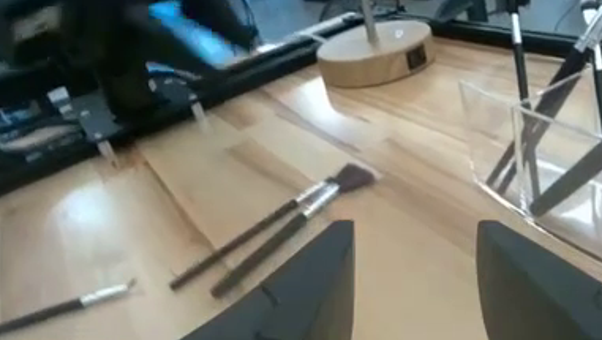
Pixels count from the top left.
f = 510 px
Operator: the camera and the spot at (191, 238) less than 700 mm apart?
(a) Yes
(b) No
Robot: a
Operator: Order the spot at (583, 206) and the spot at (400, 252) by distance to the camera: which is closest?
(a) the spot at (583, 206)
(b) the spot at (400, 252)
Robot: a
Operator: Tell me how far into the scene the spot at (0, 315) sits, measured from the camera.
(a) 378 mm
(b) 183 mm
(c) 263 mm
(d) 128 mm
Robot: a
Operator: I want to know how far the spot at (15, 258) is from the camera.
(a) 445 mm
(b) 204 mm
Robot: a
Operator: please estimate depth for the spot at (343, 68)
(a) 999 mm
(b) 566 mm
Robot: b
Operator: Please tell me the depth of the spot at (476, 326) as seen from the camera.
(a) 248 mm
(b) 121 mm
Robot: a
